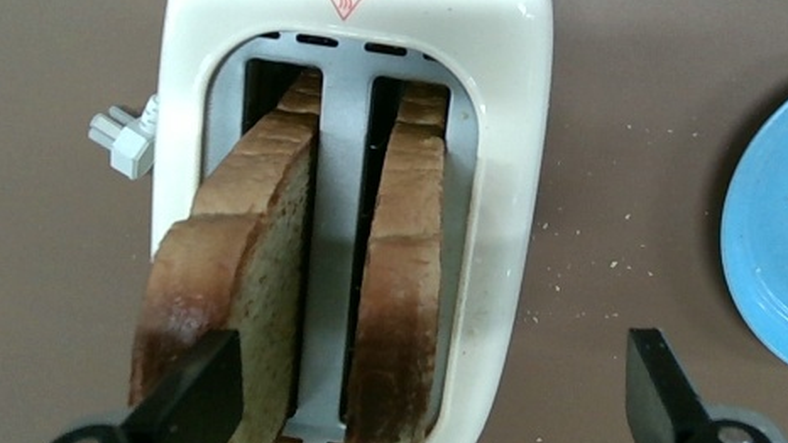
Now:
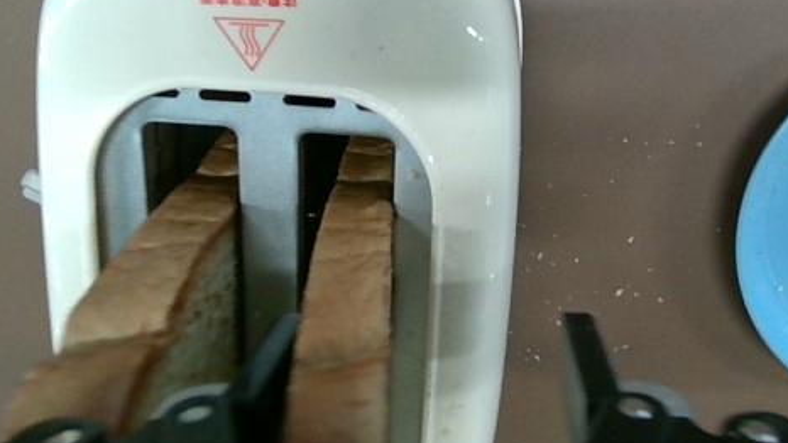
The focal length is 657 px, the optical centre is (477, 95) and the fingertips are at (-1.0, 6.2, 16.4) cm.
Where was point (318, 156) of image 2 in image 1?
[383, 100]
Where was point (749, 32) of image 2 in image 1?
[745, 38]
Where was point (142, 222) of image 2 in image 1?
[238, 140]
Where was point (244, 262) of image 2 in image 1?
[316, 181]
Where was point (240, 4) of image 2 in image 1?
out of view
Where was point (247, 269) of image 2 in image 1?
[318, 187]
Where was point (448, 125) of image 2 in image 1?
[497, 76]
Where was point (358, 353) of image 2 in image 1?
[418, 235]
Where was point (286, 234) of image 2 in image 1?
[354, 159]
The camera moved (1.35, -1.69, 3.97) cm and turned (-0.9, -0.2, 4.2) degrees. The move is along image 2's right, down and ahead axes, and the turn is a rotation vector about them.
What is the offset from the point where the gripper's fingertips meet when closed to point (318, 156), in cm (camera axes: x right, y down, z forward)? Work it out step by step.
In image 1: (383, 100)
Lens distortion: small
Corrected for the turn = (383, 100) rotated by (0.9, 0.2, -4.2) degrees = (386, 96)
Shift in x = 386 - 318 = 68 px
Pixels from centre = 386 - 477 = -91 px
Depth = (focal length * move right - pixels from centre * move ahead) / shift = (657 * 1.35 - (-91) * 3.97) / 68 = (886.95 - (-361.27)) / 68 = 1248.22 / 68 = 18.4 cm
Right of the camera = (x - centre x) * depth / focal length = (318 - 477) * 18.4 / 657 = -4.5 cm
Down from the camera = (y - centre y) * depth / focal length = (156 - 95) * 18.4 / 657 = 1.7 cm
From the fingertips = (right, down, depth) - fingertips = (-4.5, 1.7, 18.4) - (-1.0, 6.2, 16.4) = (-3.5, -4.5, 2.0) cm
Between the fingers? no
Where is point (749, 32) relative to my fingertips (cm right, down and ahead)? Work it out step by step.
In image 1: (745, 38)
Lens distortion: small
Corrected for the turn = (745, 38) rotated by (0.9, 0.2, -4.2) degrees = (743, 8)
Shift in y = 8 - 32 = -24 px
Pixels from centre = 8 - 95 = -87 px
Depth = (focal length * move down - pixels from centre * move ahead) / shift = (657 * (-1.69) - (-87) * 3.97) / (-24) = (-1110.33 - (-345.39)) / (-24) = -764.94 / (-24) = 31.9 cm
Right of the camera = (x - centre x) * depth / focal length = (749 - 477) * 31.9 / 657 = 13.2 cm
Down from the camera = (y - centre y) * depth / focal length = (32 - 95) * 31.9 / 657 = -3.1 cm
From the fingertips = (right, down, depth) - fingertips = (13.2, -3.1, 31.9) - (-1.0, 6.2, 16.4) = (14.2, -9.3, 15.5) cm
Between the fingers? no
